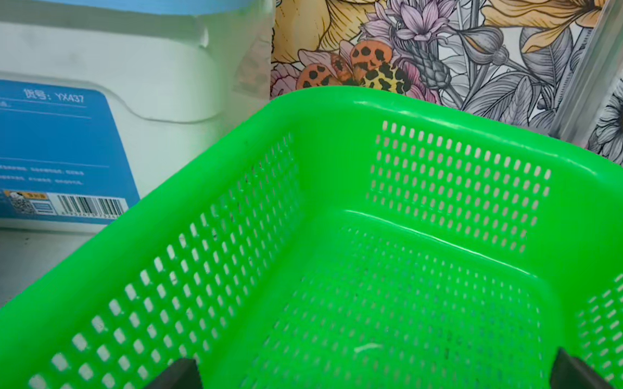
Query: I'm trying to figure out if the spot at [84, 165] or the spot at [223, 157] is closer to the camera. Which? Reply in plain English.
Result: The spot at [223, 157] is closer to the camera.
Query: For this image, determine the depth of the spot at [18, 272]. Report lengths in inches. Round it. Reply in plain English.
Result: Around 11 in.
Query: Checking: how far is the spot at [18, 272] from the spot at [103, 266] in inches? Round it. Reply in plain English.
Result: Close to 6 in.
Query: Please give distance of the spot at [223, 157] from the spot at [84, 165]. Report lengths in inches. Round it. Reply in plain English.
Result: Best guess: 4 in.
Query: What distance separates the spot at [234, 59] from the camera in inches? Round it. Reply in plain English.
Result: Approximately 9 in.
Query: Depth estimate for the spot at [440, 51], please. Report lengths in inches. Round it. Reply in plain English.
Result: It's roughly 17 in from the lens.
Query: does the camera sit more than 16 in from the spot at [129, 285]
Return a boolean.
Result: False
